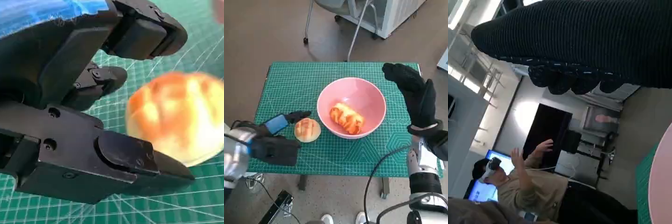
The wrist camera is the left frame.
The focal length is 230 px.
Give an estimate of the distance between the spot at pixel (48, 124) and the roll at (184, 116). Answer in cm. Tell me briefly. 10.2 cm or so.
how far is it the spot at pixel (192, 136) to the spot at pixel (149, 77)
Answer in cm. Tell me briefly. 11.3 cm or so.
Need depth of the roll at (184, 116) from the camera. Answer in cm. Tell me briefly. The camera is 14.6 cm from the roll at (184, 116).
